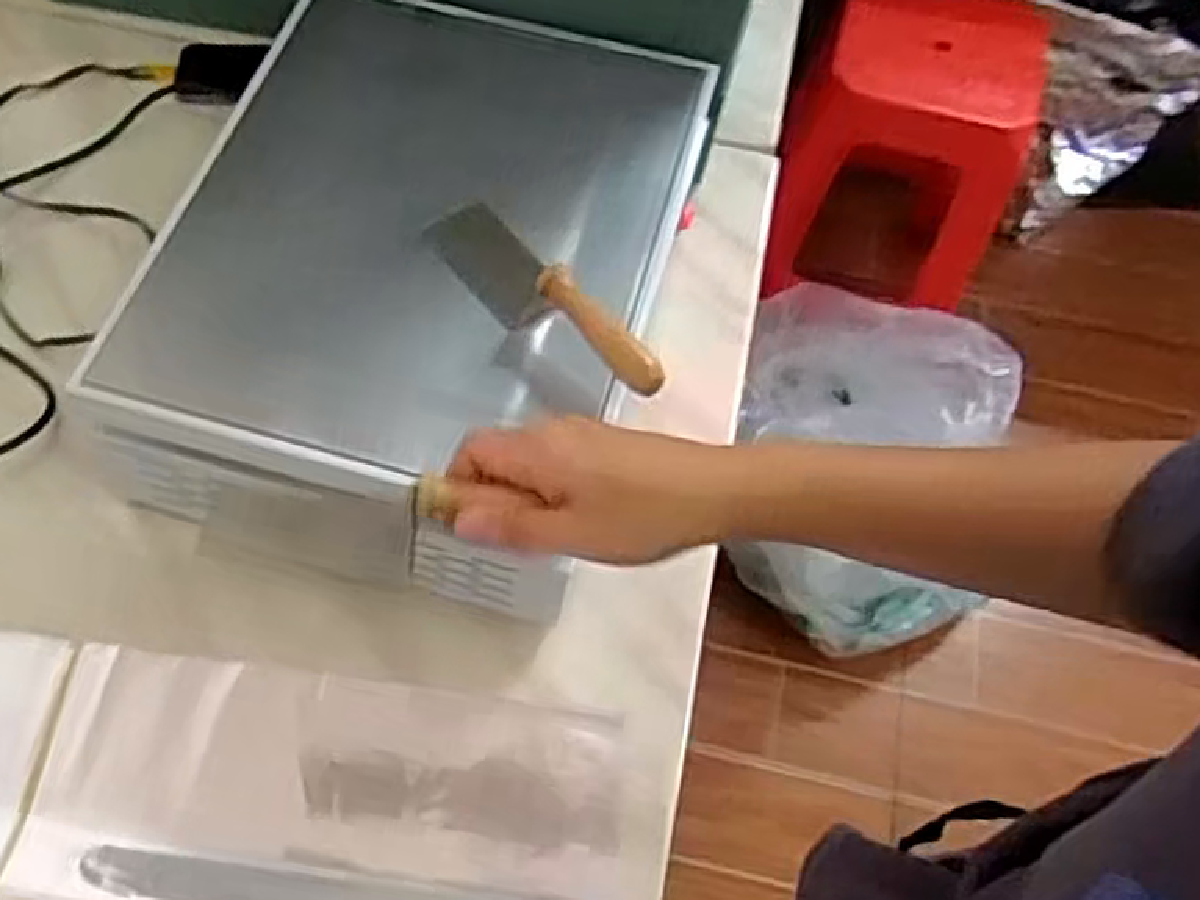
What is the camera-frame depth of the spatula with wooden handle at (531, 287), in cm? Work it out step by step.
Edge pixels: (448, 212), (643, 396)
Real span across the line of sight ~ 16.1 cm
Span in pixels = sqrt((643 - 448)**2 + (396 - 212)**2) = 268 px
Focal length ~ 1090 px
Distance from the camera = focal length * real span / span in pixels = 1090 * 16.1 / 268 = 65.5 cm
